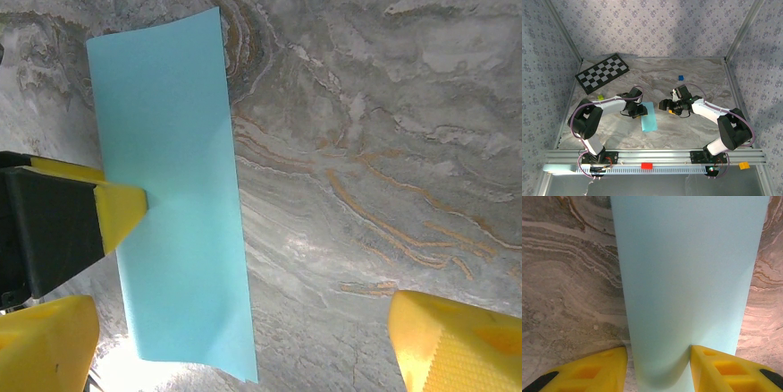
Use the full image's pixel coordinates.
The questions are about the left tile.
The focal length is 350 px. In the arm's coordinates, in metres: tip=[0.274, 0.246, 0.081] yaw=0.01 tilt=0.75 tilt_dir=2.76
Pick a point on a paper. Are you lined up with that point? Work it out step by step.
Paper: pixel (171, 195)
Spot straight below the gripper: (347, 241)
Error right in the image ≈ -0.104 m
Error up in the image ≈ 0.006 m
Image right, in the arm's axes = (cos(yaw), sin(yaw)) = (cos(0.01), sin(0.01)) = (1.000, 0.010)
Image up, in the arm's axes = (-sin(yaw), cos(yaw)) = (-0.010, 1.000)
Move = error right × image right + error up × image up = -0.104 × (1.000, 0.010) + 0.006 × (-0.010, 1.000) = (-0.104, 0.005) m
Goal = tip + move = (0.274, 0.246) + (-0.104, 0.005) = (0.170, 0.251) m
Length of the move = √((-0.104)² + 0.005²) = 0.104 m
Lined up (within 0.02 m)? 0.104 ≥ 0.02, so no
